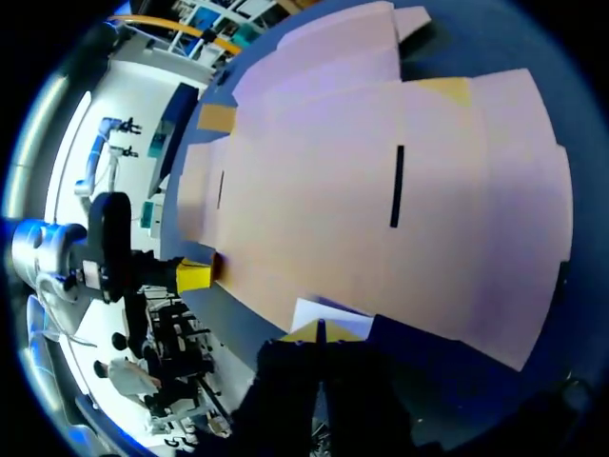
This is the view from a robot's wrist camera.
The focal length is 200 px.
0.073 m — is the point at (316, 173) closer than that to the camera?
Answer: No
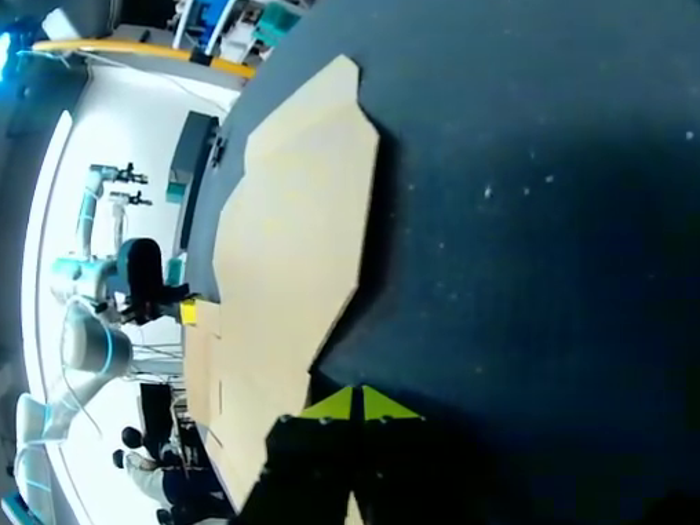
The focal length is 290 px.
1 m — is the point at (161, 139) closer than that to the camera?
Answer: No
